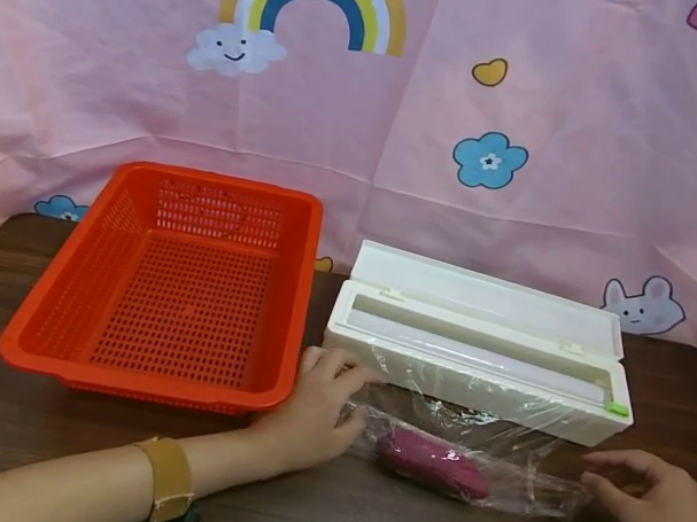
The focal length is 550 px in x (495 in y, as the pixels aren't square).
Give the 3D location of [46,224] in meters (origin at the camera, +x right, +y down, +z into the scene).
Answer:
(-0.424, -0.057, 0.751)

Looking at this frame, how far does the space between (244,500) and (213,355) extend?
17.8cm

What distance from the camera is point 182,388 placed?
487 mm

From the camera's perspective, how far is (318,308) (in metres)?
0.799

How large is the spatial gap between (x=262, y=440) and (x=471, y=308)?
1.060ft

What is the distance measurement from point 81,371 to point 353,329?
27.9 cm

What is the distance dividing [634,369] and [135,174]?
2.487 ft

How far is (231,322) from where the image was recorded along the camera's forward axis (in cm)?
67.0

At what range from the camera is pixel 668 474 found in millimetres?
514

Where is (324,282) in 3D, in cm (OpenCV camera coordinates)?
(-3.5, 3.3, 78.8)

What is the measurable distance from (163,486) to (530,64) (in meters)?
0.538

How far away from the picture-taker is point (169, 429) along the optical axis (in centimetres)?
53.8

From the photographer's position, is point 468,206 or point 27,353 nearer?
point 27,353

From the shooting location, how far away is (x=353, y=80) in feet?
1.953

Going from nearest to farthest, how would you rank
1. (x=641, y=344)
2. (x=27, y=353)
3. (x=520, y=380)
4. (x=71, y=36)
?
(x=27, y=353)
(x=71, y=36)
(x=520, y=380)
(x=641, y=344)

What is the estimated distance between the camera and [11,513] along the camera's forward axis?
1.103 ft

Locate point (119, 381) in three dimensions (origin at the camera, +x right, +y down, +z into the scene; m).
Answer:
(-0.198, 0.116, 0.468)

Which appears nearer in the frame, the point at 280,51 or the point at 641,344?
the point at 280,51

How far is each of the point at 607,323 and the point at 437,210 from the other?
258 millimetres

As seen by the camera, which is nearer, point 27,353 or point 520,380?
point 27,353

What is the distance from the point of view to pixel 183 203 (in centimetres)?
73.7

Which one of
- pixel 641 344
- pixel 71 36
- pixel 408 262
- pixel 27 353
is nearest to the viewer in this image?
pixel 27 353

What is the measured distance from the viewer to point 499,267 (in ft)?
2.537
